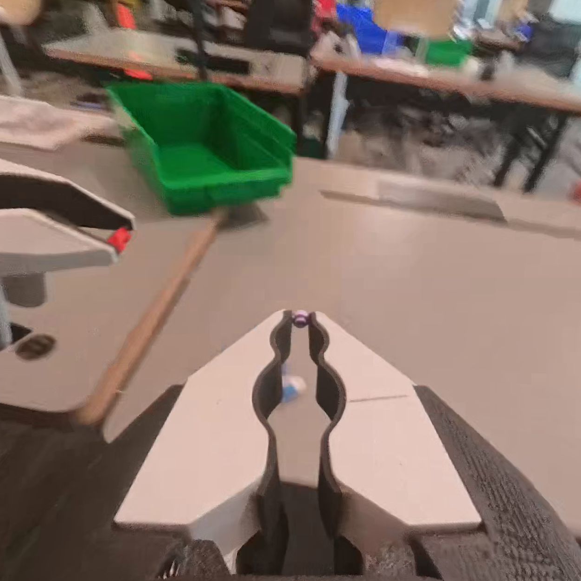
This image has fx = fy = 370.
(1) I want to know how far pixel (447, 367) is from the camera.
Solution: 43.2 cm
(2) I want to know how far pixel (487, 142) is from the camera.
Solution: 395.4 cm
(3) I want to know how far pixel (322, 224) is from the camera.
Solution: 68.0 cm
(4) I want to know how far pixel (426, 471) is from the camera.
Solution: 6.8 cm
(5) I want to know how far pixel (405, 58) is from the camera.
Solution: 196.8 cm
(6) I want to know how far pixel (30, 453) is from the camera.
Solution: 103.4 cm
